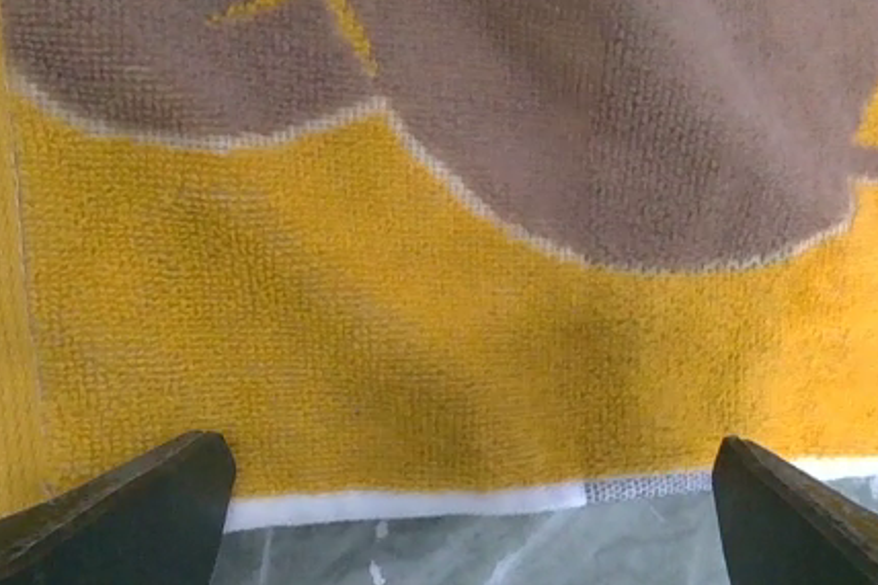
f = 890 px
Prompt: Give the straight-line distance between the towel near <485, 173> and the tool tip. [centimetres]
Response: 5.6 centimetres

